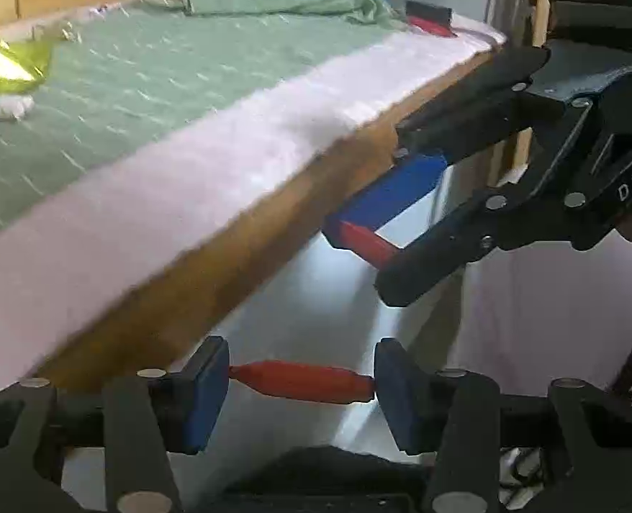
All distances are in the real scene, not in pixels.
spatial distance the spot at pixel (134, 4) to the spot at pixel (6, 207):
55.3 cm
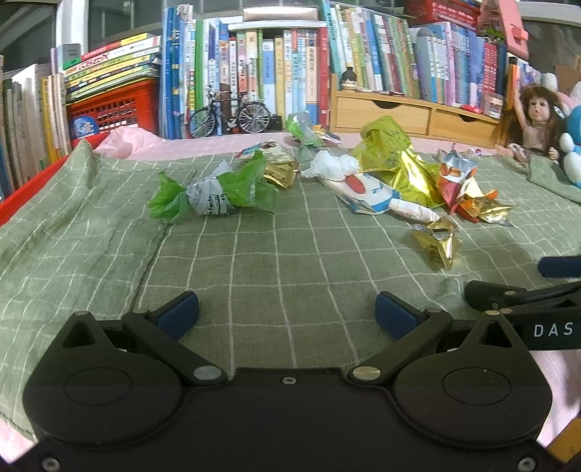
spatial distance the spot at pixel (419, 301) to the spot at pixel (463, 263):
6.7 cm
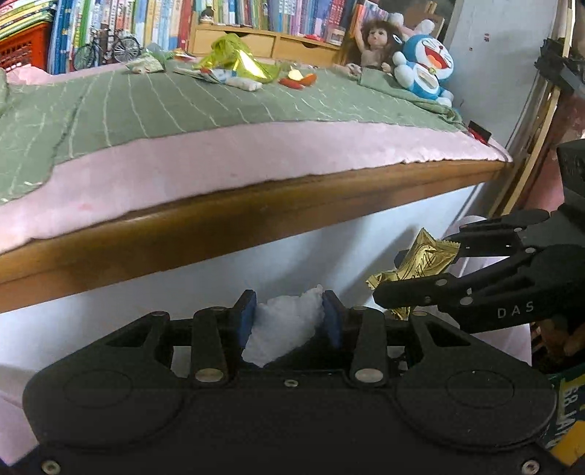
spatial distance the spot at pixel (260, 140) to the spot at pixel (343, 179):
7.3 cm
